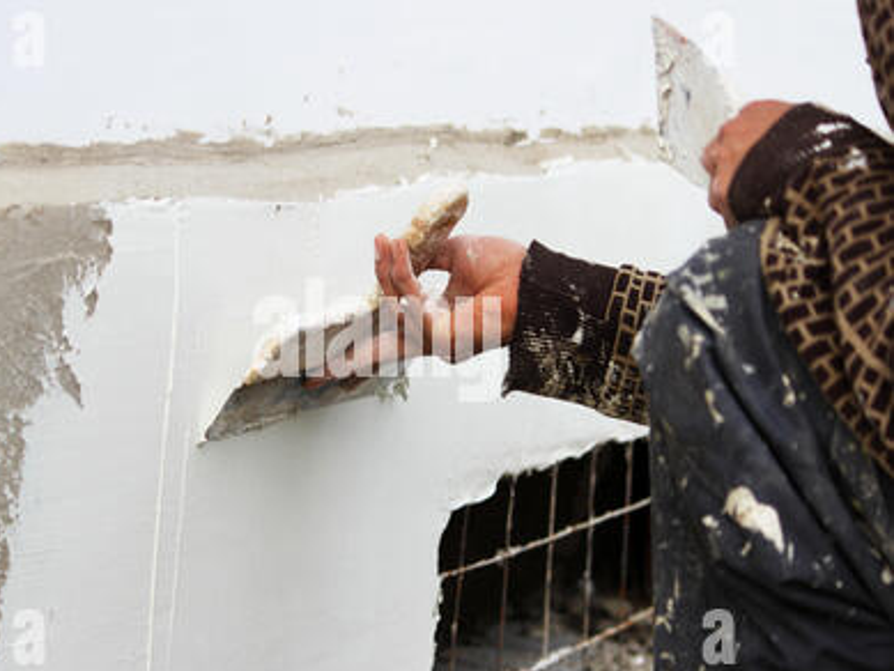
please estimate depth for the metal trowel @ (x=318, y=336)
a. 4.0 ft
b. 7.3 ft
a
